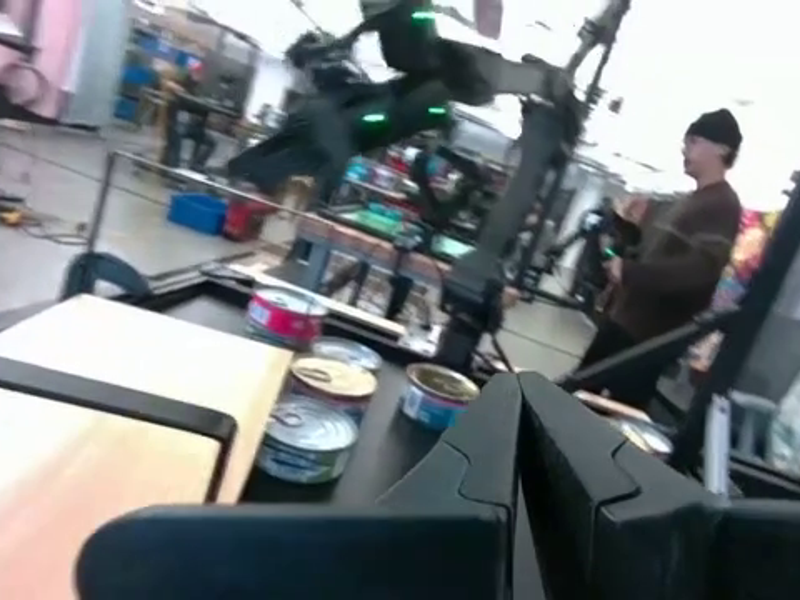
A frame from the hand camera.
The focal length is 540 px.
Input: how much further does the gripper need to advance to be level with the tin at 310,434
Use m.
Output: Estimated 0.277 m.
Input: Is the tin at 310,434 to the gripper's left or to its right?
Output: The tin at 310,434? left.
